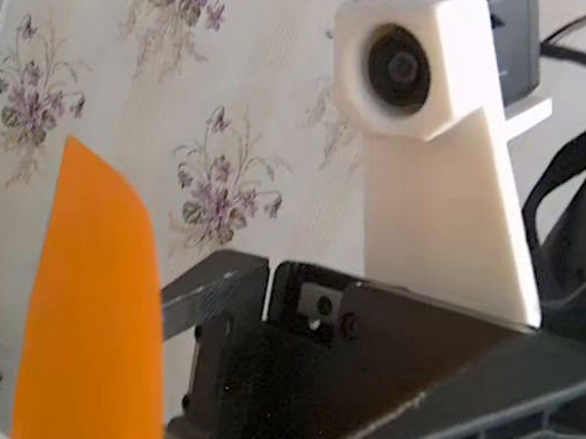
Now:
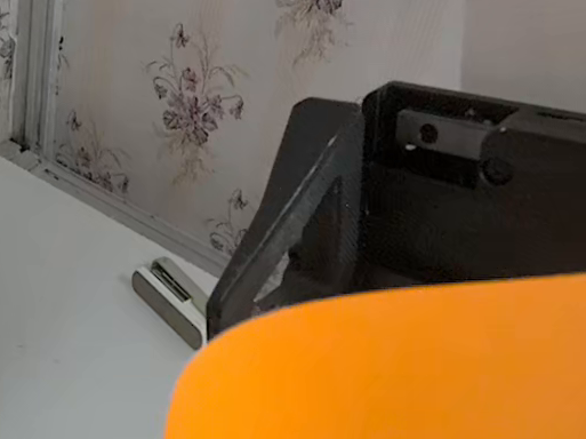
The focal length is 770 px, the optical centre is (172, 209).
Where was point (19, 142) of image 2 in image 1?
out of view
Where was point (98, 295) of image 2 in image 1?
out of view
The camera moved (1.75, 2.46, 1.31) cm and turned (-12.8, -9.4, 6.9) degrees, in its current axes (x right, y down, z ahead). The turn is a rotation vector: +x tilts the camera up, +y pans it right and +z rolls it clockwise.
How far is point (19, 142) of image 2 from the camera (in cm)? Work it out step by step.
In image 1: out of view, so can't triangulate
Depth by eye ≈ 100.0 cm
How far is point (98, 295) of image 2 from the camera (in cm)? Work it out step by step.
In image 1: out of view, so can't triangulate
Depth by eye ≈ 76.9 cm
